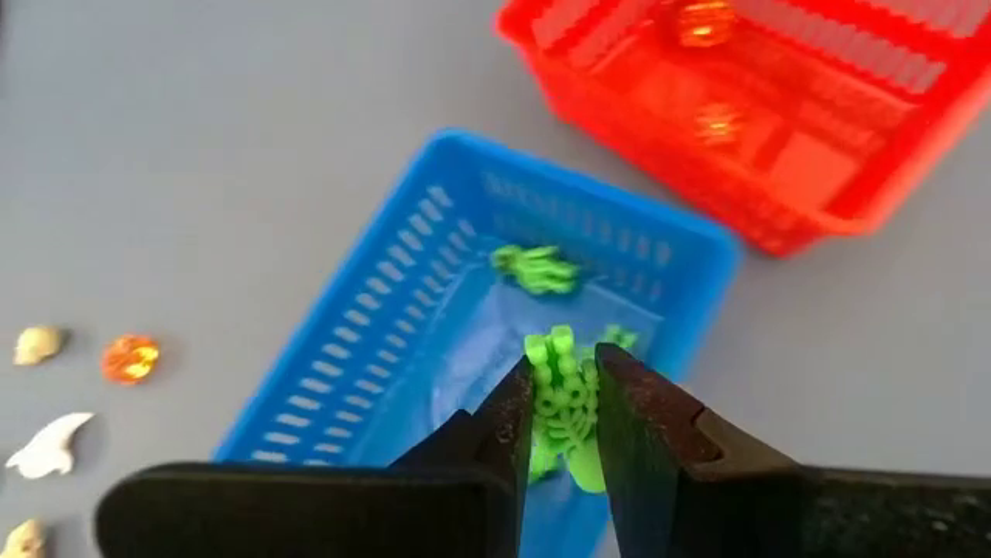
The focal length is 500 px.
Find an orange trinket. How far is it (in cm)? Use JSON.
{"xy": [129, 357], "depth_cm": 24.1}
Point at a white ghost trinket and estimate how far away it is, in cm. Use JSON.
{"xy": [42, 458], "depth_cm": 23.3}
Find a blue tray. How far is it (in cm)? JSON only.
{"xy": [404, 347], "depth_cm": 20.9}
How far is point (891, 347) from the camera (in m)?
0.175
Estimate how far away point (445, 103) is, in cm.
26.4
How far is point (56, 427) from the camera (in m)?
0.238
